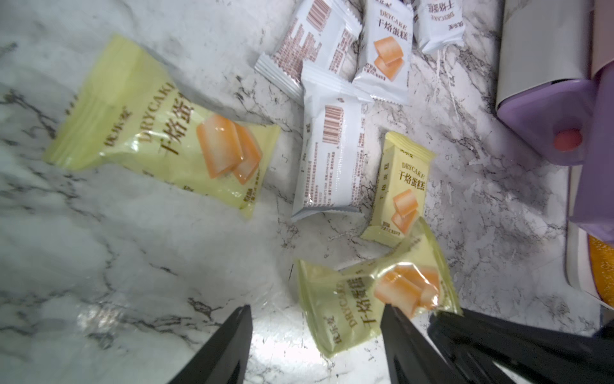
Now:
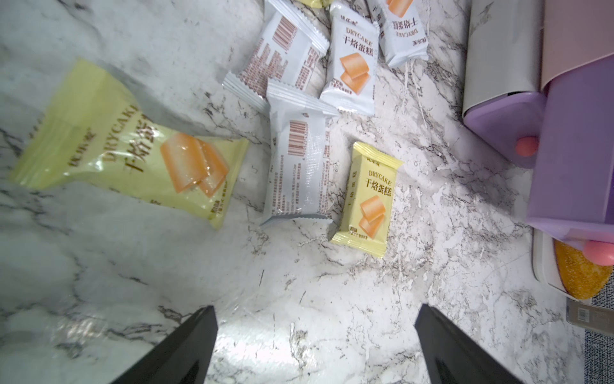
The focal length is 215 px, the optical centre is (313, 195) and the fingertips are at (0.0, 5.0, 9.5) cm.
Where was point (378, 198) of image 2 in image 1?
[411, 192]
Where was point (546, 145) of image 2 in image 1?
[598, 136]
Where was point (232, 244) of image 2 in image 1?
[262, 236]
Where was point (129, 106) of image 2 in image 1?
[165, 84]
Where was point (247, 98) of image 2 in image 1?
[280, 82]
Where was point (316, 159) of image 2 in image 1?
[350, 147]
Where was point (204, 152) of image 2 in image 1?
[239, 136]
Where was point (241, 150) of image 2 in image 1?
[273, 137]
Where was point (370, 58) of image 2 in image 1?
[404, 43]
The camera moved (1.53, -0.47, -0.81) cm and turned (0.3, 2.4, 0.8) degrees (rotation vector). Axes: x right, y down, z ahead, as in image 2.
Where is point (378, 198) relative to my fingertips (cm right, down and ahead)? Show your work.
Same point in image 1: (411, 192)
Lens distortion: small
Corrected for the turn = (411, 192) rotated by (-0.3, -2.4, -0.8) degrees = (400, 192)
Shift in x = 400 - 378 = 22 px
Pixels from centre = 400 - 313 = 87 px
Depth = (focal length · move right - pixels from centre · move ahead) / shift = (215 · 1.53 - 87 · (-0.81)) / 22 = (328.95 - (-70.47)) / 22 = 399.42 / 22 = 18.2 cm
Right of the camera = (x - centre x) · depth / focal length = (378 - 313) · 18.2 / 215 = 5.5 cm
Down from the camera = (y - centre y) · depth / focal length = (198 - 195) · 18.2 / 215 = 0.3 cm
Offset = (right, down, depth) - fingertips = (5.5, 0.3, 18.2) - (0.0, 5.0, 9.5) = (5.5, -4.7, 8.7) cm
Between the fingers? no
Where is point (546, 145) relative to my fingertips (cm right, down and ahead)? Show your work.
Same point in image 1: (598, 136)
Lens distortion: small
Corrected for the turn = (598, 136) rotated by (-0.3, -2.4, -0.8) degrees = (573, 137)
Shift in x = 573 - 546 = 27 px
Pixels from centre = 573 - 313 = 260 px
Depth = (focal length · move right - pixels from centre · move ahead) / shift = (215 · 1.53 - 260 · (-0.81)) / 27 = (328.95 - (-210.6)) / 27 = 539.55 / 27 = 20.0 cm
Right of the camera ≈ 21.8 cm
Down from the camera ≈ -4.4 cm
Offset = (right, down, depth) - fingertips = (21.8, -4.4, 20.0) - (0.0, 5.0, 9.5) = (21.8, -9.4, 10.5) cm
Between the fingers? no
